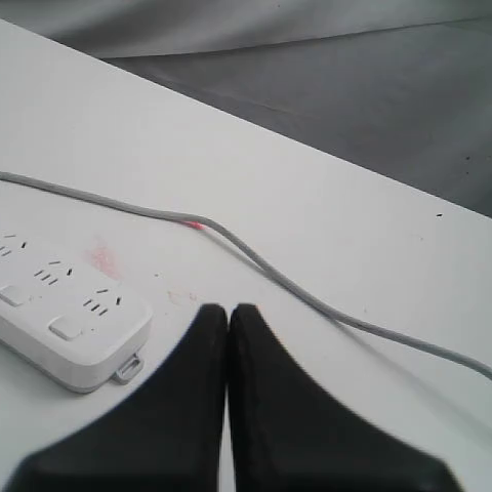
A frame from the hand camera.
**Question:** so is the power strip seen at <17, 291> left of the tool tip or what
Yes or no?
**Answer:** yes

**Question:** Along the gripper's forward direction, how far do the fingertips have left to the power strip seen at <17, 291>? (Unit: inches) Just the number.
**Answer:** 7.1

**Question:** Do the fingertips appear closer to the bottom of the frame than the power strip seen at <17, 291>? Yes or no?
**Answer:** yes

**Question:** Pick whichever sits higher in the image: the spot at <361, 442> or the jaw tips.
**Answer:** the jaw tips

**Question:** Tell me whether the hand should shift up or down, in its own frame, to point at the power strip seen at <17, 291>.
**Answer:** down

